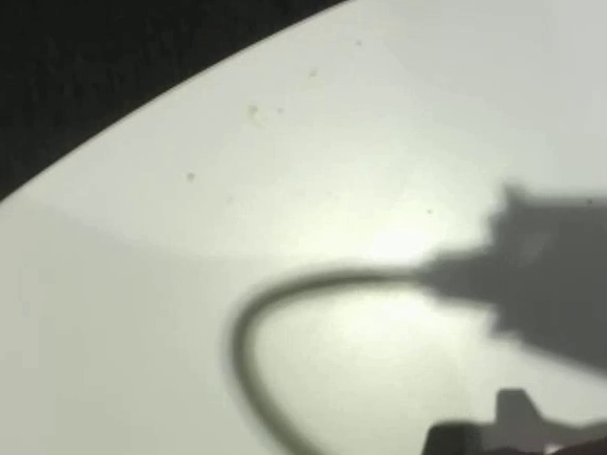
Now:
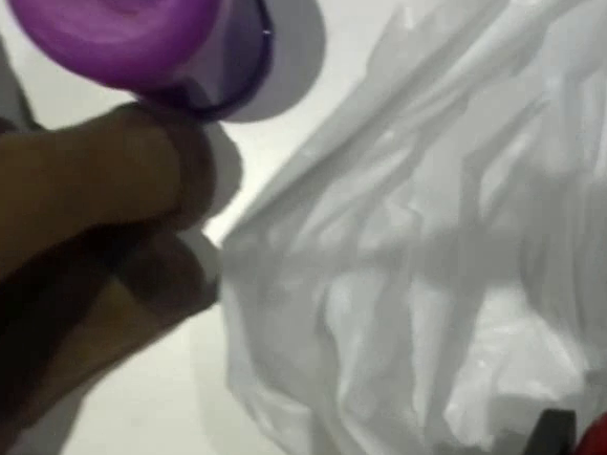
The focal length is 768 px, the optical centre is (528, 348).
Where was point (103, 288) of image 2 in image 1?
out of view
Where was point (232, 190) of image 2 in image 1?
out of view
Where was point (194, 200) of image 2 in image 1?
out of view
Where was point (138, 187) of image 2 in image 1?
out of view
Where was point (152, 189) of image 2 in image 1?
out of view
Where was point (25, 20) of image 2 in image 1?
out of view
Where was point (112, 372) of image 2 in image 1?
out of view
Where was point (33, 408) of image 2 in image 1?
out of view
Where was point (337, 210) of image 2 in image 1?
out of view
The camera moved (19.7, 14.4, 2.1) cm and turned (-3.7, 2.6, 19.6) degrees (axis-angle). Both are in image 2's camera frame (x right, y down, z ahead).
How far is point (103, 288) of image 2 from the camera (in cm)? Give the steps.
In image 1: out of view, so can't triangulate
Depth ≈ 20.1 cm
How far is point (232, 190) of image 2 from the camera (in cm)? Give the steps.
In image 1: out of view, so can't triangulate
Depth ≈ 22.6 cm
